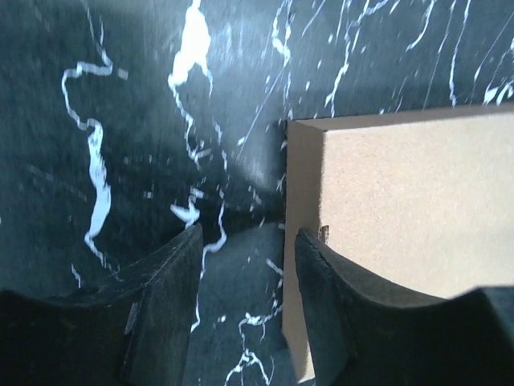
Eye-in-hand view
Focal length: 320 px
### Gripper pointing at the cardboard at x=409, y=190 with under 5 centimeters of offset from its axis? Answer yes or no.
No

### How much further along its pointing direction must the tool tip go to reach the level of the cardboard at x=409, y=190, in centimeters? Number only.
1.5

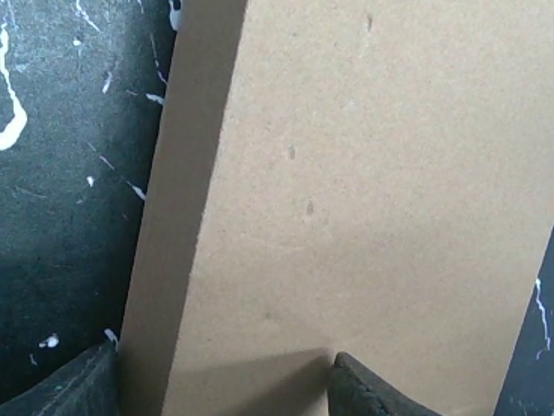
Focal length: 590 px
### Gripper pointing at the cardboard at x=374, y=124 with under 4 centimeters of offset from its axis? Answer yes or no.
No

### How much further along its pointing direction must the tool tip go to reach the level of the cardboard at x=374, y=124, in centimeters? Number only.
3.5

